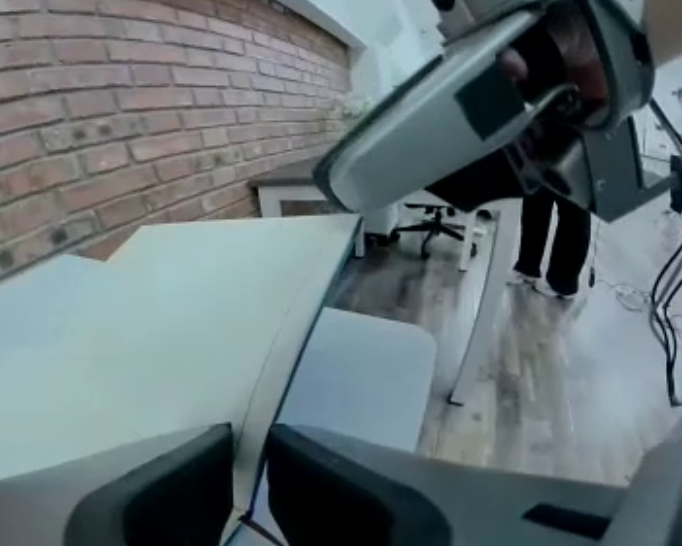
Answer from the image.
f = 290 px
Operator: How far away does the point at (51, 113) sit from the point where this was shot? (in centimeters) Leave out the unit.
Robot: 33.5
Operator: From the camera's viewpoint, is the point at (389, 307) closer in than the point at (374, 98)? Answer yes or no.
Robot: Yes.
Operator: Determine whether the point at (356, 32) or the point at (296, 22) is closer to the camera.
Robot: point at (296, 22)
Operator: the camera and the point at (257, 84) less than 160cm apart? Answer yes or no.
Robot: Yes.
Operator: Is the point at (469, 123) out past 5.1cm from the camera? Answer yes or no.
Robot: Yes.
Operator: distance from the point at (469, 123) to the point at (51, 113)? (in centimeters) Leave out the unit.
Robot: 66.1
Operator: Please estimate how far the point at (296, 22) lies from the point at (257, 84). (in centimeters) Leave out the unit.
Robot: 56.8
